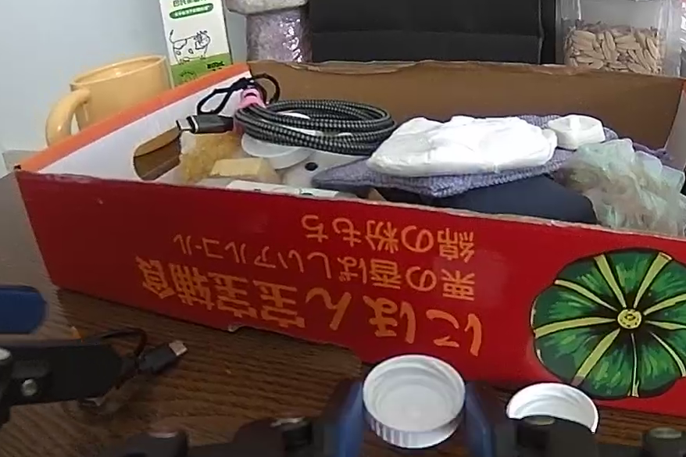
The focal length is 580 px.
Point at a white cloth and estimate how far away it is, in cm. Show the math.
Pixel: (423, 146)
Opposite edges: (378, 147), (556, 144)
Span in pixels = √((556 − 378)² + (147 − 144)²) = 178 px
Physical span ≈ 7.3 cm
Distance = focal length × physical span ÷ span in pixels = 580 × 7.3 ÷ 178 = 23.8 cm
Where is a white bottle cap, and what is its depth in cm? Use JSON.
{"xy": [414, 396], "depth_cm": 14.2}
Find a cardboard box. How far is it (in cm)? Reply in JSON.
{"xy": [636, 319], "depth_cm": 16.9}
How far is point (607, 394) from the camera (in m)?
0.189
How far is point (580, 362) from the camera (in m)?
0.185
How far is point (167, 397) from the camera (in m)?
0.208
